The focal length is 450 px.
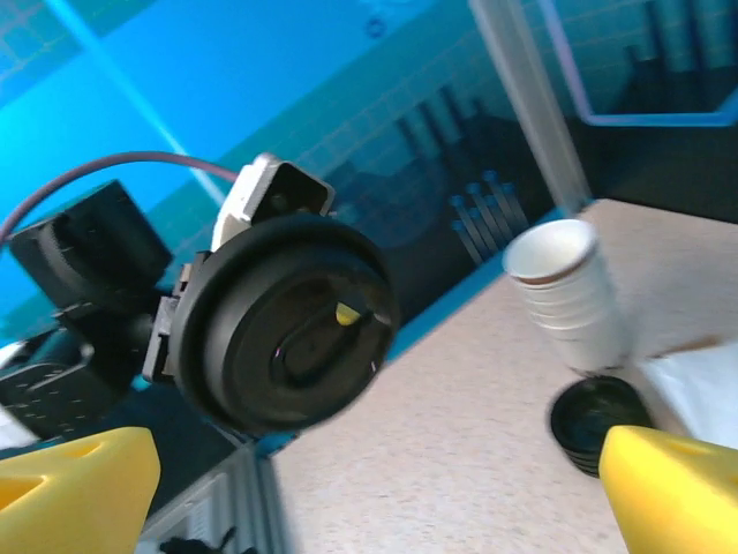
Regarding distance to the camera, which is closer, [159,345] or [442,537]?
[159,345]

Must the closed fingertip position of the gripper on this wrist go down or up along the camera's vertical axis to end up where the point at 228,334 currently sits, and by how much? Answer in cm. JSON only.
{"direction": "up", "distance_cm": 1.8}

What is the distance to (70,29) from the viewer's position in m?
0.54

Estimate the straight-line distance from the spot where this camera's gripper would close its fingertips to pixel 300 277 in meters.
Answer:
0.07

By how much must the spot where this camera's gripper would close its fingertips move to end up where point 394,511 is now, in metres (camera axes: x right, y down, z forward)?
(0.027, 0.236, 0.435)

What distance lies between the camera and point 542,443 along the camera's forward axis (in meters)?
0.49

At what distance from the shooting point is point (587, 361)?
0.48m

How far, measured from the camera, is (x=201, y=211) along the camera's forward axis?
0.66 m

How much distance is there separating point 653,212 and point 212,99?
66.1cm

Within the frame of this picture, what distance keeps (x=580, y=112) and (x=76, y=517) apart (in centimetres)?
78.6

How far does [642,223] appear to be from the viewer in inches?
26.36

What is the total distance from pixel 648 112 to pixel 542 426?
0.43 meters

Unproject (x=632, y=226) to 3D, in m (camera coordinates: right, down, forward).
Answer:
(0.396, -0.083, 0.678)

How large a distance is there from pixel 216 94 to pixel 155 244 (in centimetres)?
42.3

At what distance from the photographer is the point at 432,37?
0.68 metres

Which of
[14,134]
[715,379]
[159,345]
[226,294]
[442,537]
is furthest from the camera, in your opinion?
[14,134]

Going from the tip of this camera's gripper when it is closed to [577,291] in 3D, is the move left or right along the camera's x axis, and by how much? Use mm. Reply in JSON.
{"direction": "right", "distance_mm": 194}

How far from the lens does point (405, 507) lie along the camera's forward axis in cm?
52.5

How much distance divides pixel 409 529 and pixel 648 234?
517 millimetres

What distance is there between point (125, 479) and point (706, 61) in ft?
2.09

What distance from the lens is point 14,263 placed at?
1.953 ft

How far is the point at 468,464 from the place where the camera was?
1.718ft

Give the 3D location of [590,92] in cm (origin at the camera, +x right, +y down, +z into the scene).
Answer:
(32.1, -27.5, 65.2)

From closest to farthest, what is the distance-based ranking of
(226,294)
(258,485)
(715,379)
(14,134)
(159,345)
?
(226,294) → (159,345) → (715,379) → (14,134) → (258,485)

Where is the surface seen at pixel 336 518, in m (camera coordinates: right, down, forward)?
(-0.044, 0.299, 0.567)

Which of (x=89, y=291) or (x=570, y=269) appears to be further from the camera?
(x=570, y=269)

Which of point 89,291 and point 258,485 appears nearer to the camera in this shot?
point 89,291
